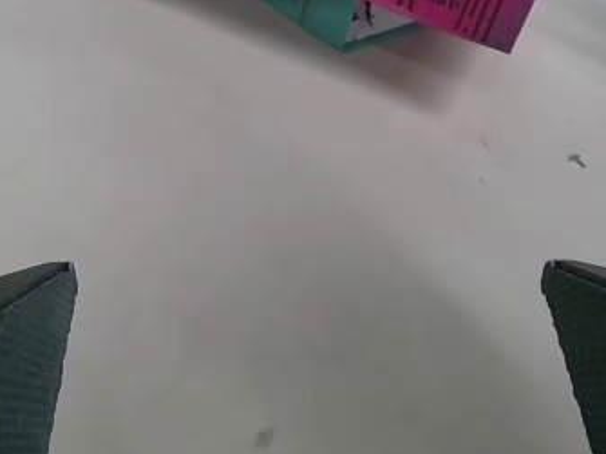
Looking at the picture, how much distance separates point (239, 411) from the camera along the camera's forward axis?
16.8 centimetres

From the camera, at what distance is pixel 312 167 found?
25.0cm

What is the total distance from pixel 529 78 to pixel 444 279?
0.158 metres

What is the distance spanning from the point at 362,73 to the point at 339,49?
0.018 meters

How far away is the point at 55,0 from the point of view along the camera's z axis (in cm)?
29.2

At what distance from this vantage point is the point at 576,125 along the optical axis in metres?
0.313

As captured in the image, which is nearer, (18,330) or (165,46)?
(18,330)

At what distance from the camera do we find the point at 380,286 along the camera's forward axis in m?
0.210

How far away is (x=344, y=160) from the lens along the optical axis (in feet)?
0.843

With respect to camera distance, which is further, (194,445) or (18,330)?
(194,445)

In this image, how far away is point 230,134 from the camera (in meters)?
0.252

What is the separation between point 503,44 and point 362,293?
0.130 m

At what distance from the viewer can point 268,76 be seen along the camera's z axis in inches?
11.32

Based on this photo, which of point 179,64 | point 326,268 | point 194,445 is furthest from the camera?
point 179,64

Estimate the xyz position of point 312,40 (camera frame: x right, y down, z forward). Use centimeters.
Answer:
(0.4, -8.3, 31.8)

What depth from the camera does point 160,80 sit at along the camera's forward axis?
0.267 metres

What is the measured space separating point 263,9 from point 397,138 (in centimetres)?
10.1

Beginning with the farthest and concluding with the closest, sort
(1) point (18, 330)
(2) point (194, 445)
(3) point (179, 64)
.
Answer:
(3) point (179, 64)
(2) point (194, 445)
(1) point (18, 330)

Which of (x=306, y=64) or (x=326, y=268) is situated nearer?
(x=326, y=268)

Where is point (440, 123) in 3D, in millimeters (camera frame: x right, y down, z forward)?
(54, -41, 291)

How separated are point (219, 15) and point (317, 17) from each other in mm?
43

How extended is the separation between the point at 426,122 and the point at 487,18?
0.044 m

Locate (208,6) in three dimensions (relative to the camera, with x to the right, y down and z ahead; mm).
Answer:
(-43, -100, 320)
